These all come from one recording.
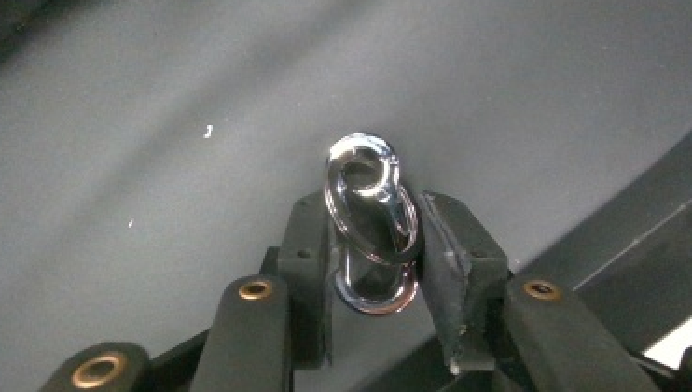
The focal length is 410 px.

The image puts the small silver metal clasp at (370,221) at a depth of 9.1cm.
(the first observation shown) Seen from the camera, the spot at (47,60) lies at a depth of 10.2cm.
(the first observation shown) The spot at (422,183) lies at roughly 10.7cm from the camera.
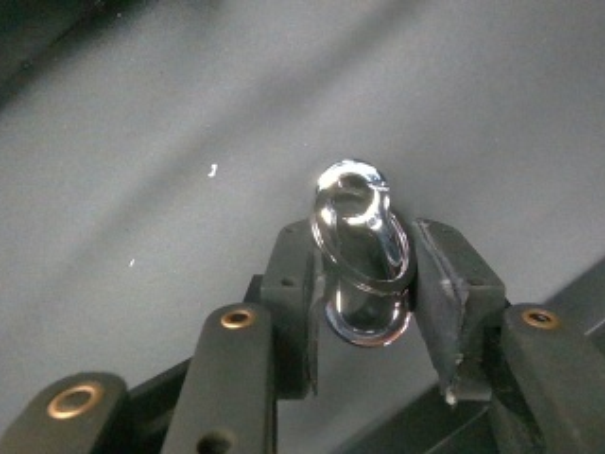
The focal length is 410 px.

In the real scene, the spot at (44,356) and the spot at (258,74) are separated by 9.7cm, point to point.
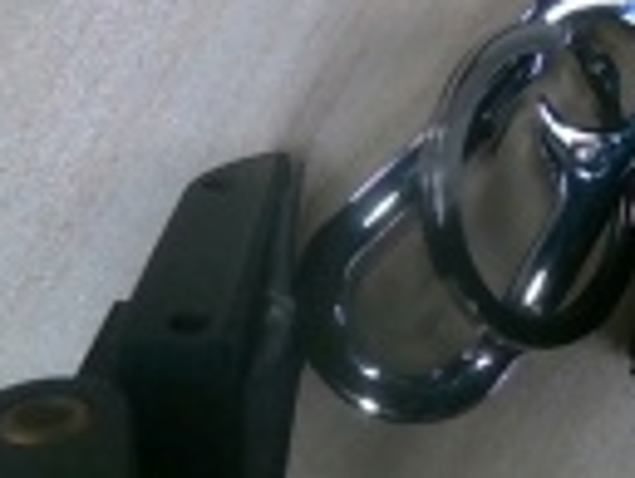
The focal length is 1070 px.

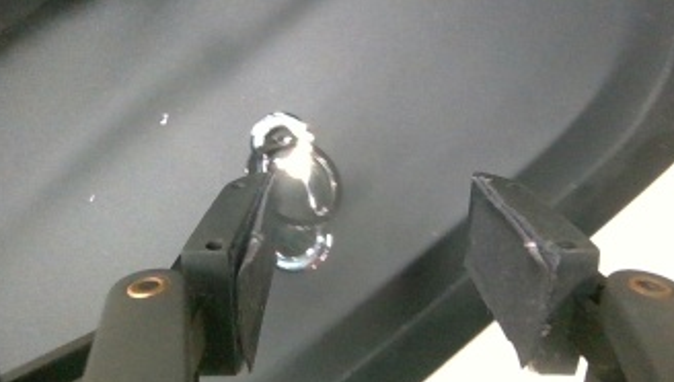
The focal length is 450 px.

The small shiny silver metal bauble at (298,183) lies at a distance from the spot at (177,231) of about 4.1cm.
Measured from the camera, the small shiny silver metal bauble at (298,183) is 14.2cm away.
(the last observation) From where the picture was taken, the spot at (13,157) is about 13.3cm away.
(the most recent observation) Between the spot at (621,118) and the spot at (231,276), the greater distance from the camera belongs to the spot at (621,118).
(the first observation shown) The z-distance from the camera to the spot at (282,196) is 11.1cm.
